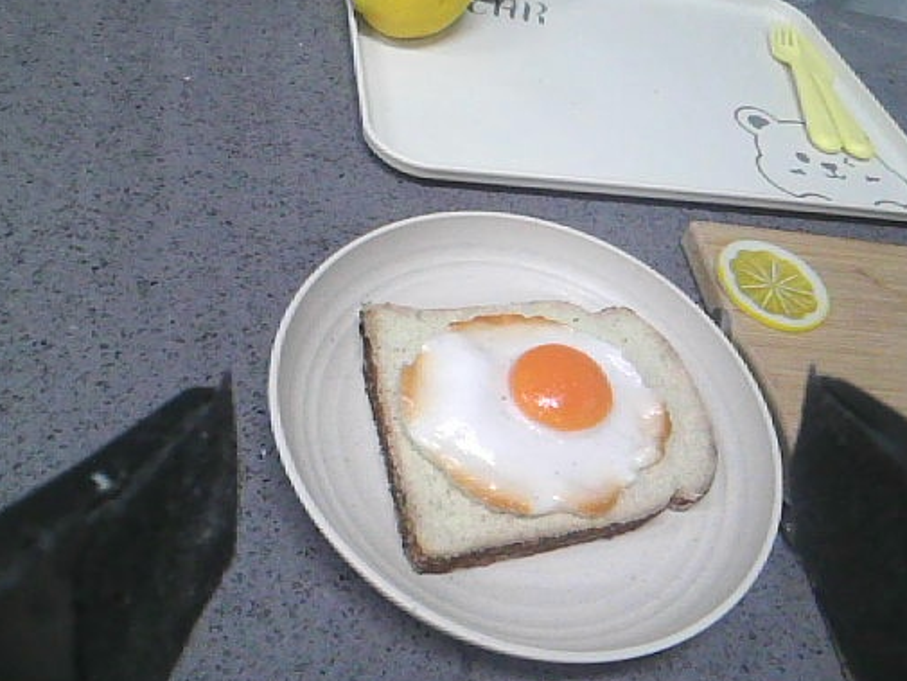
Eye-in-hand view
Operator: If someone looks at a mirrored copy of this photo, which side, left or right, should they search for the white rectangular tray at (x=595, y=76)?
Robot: Left.
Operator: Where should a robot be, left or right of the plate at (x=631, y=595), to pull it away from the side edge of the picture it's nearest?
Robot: Left.
